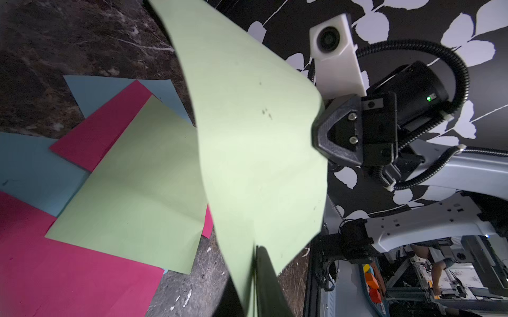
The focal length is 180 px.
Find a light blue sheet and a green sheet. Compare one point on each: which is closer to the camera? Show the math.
Light blue sheet: pixel (39, 178), depth ≈ 16.3 cm
Green sheet: pixel (133, 215), depth ≈ 20.7 cm
Comparison: 16.3 < 20.7
Closer: light blue sheet
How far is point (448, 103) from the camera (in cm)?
19.2
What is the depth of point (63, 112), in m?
0.196
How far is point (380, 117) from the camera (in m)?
0.160
